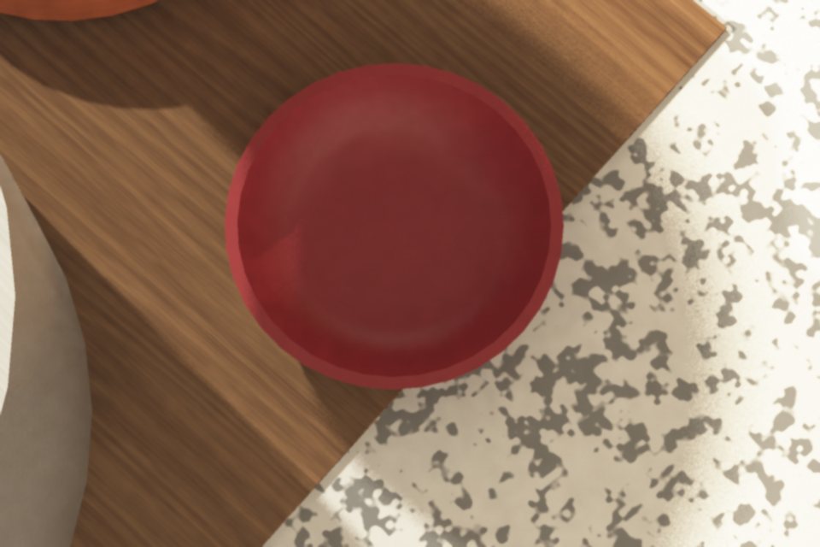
**how far is the bowl at (394, 226) from the spot at pixel (21, 402) in real life
Give it in mm. Leave out the unit.**
133

**Depth of the bowl at (394, 226) from the viewer? Give it in mm. Leave out the unit.**
509

**Depth estimate for the spot at pixel (21, 402), please. Give it in mm. Leave out the unit.**
402

**I'd like the distance from the camera to the spot at pixel (240, 292). Give it in mm. Leave out the unit.**
490

**Estimate the camera's range to the spot at pixel (740, 503). Give it in mm. Leave out the unit.**
498

